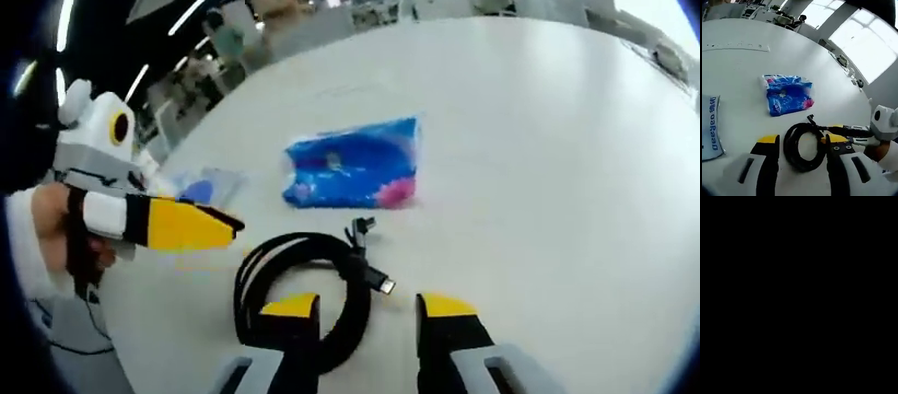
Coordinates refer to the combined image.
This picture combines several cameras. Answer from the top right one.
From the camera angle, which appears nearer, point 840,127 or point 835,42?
point 840,127

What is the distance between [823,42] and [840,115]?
2.070 meters

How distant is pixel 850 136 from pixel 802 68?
300mm

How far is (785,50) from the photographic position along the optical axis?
357 mm

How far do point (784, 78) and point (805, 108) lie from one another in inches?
3.97

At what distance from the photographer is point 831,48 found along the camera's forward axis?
1.969 meters

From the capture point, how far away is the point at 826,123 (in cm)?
24.6

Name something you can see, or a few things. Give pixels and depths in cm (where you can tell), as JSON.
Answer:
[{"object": "blue printed packet", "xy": [788, 95], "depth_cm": 20.8}, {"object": "long white strip", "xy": [735, 47]}, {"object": "black coiled cable", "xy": [789, 147]}, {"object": "white table", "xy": [743, 73], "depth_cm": 17.3}]

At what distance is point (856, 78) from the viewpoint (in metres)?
1.751

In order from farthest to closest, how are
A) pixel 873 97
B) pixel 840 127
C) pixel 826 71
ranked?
pixel 873 97 → pixel 826 71 → pixel 840 127

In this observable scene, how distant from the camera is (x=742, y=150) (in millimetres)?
99

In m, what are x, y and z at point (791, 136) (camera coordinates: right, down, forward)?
(-0.017, 0.074, 0.154)

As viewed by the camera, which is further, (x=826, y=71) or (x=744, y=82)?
(x=826, y=71)

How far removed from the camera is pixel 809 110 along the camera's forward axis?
234mm

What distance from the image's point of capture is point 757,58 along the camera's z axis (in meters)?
0.227

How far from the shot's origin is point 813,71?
1.270ft

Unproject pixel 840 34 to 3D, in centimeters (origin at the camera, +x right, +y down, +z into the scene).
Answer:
(116.5, -184.8, 179.1)

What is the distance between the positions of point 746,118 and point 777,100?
7.6cm
